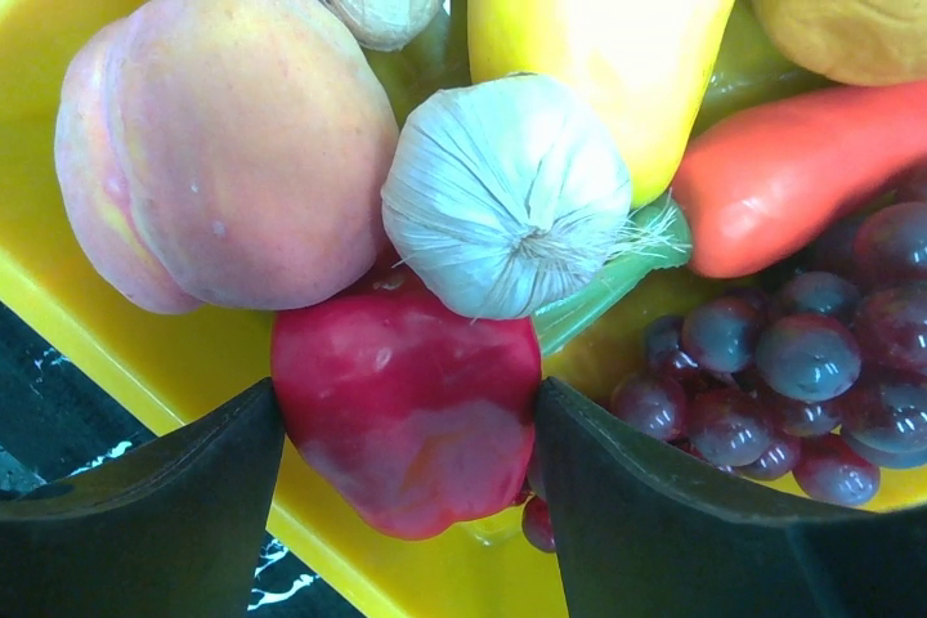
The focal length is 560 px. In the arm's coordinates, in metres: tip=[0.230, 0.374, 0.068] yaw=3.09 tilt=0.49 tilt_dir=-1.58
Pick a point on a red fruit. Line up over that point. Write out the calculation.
Red fruit: pixel (411, 398)
Where the gripper would land: (386, 380)
Error right in the picture ≈ 0.008 m
Error up in the picture ≈ 0.008 m, ignoring height (the point only appears below the landing spot because of the viewpoint)
Picture right, in the arm's axes = (cos(yaw), sin(yaw)) = (cos(3.09), sin(3.09)) = (-0.999, 0.052)
Picture up, in the arm's axes = (-sin(yaw), cos(yaw)) = (-0.052, -0.999)
Move = error right × picture right + error up × picture up = 0.008 × (-0.999, 0.052) + 0.008 × (-0.052, -0.999) = (-0.008, -0.008) m
Target = tip + move = (0.230, 0.374) + (-0.008, -0.008) = (0.222, 0.366) m
Length of the move = √((-0.008)² + (-0.008)²) = 0.011 m
Lined up to begin with (within 0.02 m)? 0.011 < 0.02, so yes
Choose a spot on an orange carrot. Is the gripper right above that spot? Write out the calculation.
Orange carrot: pixel (810, 155)
Where the gripper would land: (386, 380)
Error right in the picture ≈ 0.106 m
Error up in the picture ≈ 0.058 m
Picture right, in the arm's axes = (cos(yaw), sin(yaw)) = (cos(3.09), sin(3.09)) = (-0.999, 0.052)
Picture up, in the arm's axes = (-sin(yaw), cos(yaw)) = (-0.052, -0.999)
Move = error right × picture right + error up × picture up = 0.106 × (-0.999, 0.052) + 0.058 × (-0.052, -0.999) = (-0.109, -0.052) m
Target = tip + move = (0.230, 0.374) + (-0.109, -0.052) = (0.121, 0.322) m
Length of the move = √((-0.109)² + (-0.052)²) = 0.121 m
Lined up (within 0.02 m)? 0.121 ≥ 0.02, so no
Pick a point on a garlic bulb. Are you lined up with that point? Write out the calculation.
Garlic bulb: pixel (505, 193)
Where the gripper would land: (386, 380)
Error right in the picture ≈ 0.024 m
Error up in the picture ≈ 0.054 m
Picture right, in the arm's axes = (cos(yaw), sin(yaw)) = (cos(3.09), sin(3.09)) = (-0.999, 0.052)
Picture up, in the arm's axes = (-sin(yaw), cos(yaw)) = (-0.052, -0.999)
Move = error right × picture right + error up × picture up = 0.024 × (-0.999, 0.052) + 0.054 × (-0.052, -0.999) = (-0.027, -0.053) m
Target = tip + move = (0.230, 0.374) + (-0.027, -0.053) = (0.203, 0.321) m
Length of the move = √((-0.027)² + (-0.053)²) = 0.059 m
Lined up (within 0.02 m)? 0.059 ≥ 0.02, so no
